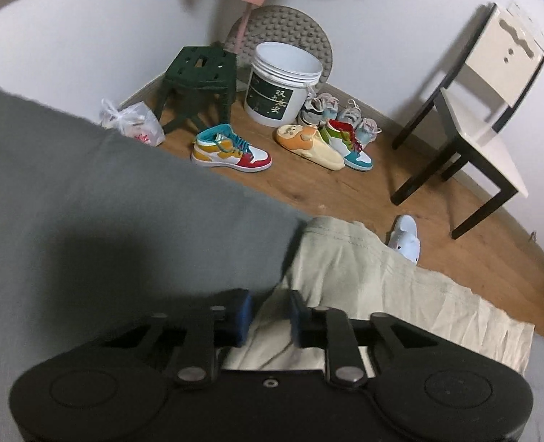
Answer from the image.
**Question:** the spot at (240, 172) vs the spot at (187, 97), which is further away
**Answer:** The spot at (240, 172).

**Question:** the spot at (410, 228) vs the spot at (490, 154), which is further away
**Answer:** The spot at (410, 228).

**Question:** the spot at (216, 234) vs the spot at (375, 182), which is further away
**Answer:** The spot at (375, 182).

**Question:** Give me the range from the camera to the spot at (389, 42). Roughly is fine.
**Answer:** About 869mm.

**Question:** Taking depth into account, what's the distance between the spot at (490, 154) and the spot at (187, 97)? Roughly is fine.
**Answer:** About 946mm.

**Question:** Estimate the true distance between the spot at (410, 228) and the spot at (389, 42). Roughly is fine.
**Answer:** About 789mm.

